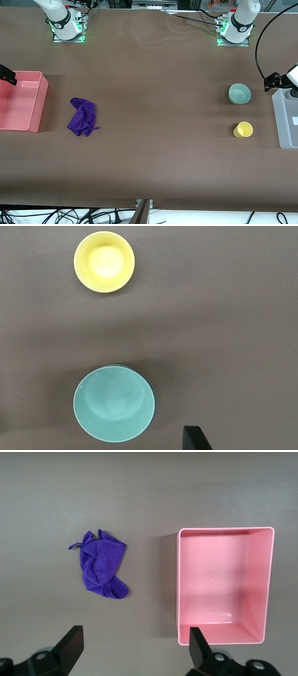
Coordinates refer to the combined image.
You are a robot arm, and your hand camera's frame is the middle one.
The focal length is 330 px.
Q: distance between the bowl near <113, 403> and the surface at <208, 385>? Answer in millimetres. 153 mm
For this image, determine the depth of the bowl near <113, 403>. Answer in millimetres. 546 mm
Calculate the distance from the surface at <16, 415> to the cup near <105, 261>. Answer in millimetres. 290 mm
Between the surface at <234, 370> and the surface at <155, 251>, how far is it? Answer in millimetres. 225 mm
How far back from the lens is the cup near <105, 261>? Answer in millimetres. 480 mm
